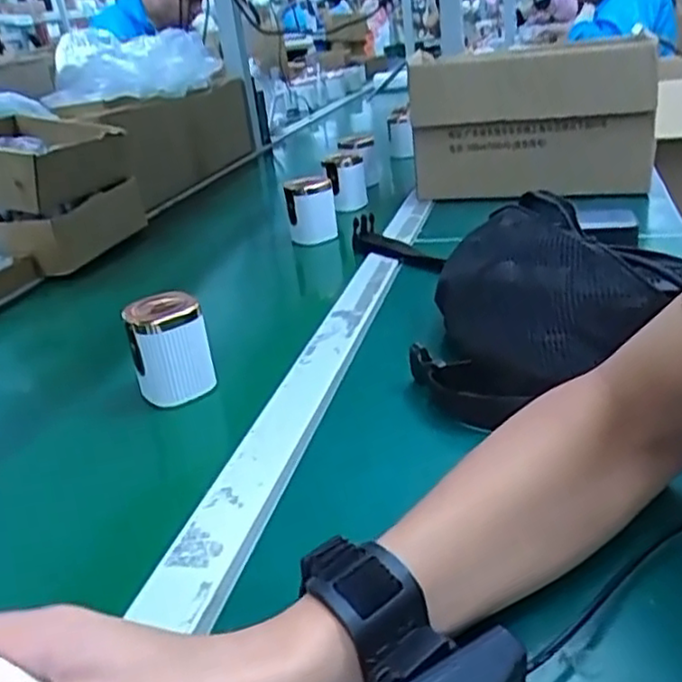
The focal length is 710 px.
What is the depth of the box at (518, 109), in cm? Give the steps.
Endpoints: (409, 115), (657, 109)
Physical span ≈ 33.2 cm
Span in pixels = sqrt((657 - 409)^2 + (115 - 109)^2) = 248 px
Depth = focal length * physical span / span in pixels = 710 * 33.2 / 248 = 95.0 cm
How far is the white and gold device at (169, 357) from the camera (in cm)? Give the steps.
Endpoints: (155, 294), (182, 405)
Physical span ≈ 8.9 cm
Span in pixels = sqrt((182 - 155)^2 + (405 - 294)^2) = 114 px
Depth = focal length * physical span / span in pixels = 710 * 8.9 / 114 = 55.4 cm
